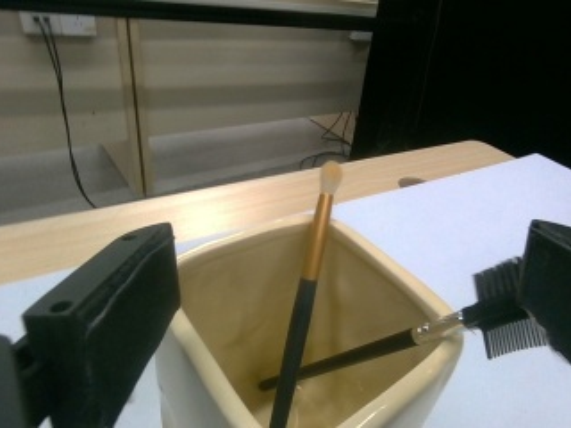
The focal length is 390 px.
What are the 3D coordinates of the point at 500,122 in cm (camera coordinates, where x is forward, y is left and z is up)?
(114.0, -65.9, 28.2)

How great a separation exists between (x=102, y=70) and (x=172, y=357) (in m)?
1.283

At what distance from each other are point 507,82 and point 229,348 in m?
1.230

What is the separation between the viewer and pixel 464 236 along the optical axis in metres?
0.365

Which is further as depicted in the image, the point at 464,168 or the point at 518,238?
the point at 464,168

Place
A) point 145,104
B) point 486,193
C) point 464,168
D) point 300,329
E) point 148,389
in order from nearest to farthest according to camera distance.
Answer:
point 300,329 → point 148,389 → point 486,193 → point 464,168 → point 145,104

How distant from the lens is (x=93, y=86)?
47.15 inches

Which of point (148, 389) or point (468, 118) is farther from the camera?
point (468, 118)

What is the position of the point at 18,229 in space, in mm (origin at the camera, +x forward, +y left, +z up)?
(332, 219, -13)

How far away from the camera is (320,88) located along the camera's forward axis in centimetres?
171.5

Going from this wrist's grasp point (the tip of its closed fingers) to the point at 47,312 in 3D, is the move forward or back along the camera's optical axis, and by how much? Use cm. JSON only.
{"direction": "back", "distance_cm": 5.4}

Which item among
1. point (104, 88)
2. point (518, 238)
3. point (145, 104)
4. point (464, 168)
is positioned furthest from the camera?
point (145, 104)

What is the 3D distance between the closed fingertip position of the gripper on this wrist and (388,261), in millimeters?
42

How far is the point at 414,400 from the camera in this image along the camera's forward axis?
0.105 metres

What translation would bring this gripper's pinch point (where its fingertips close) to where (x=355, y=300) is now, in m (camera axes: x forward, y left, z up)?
(0.051, -0.013, -0.030)

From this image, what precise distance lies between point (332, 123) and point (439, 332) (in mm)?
1956

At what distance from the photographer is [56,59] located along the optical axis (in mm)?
1094

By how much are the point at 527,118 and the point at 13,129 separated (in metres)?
1.463

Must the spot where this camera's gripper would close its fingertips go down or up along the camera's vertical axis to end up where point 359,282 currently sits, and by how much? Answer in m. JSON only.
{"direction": "down", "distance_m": 0.021}

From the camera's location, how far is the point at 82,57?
114.2 centimetres

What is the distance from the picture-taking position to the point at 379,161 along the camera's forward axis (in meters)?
0.528

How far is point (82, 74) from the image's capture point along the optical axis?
116.4 centimetres

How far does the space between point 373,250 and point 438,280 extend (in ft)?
0.602

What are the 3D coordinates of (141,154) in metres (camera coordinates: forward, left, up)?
(1.407, 0.507, 0.212)

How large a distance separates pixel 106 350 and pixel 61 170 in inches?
60.36

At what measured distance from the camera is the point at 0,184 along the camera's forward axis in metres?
1.323

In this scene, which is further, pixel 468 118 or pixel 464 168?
pixel 468 118
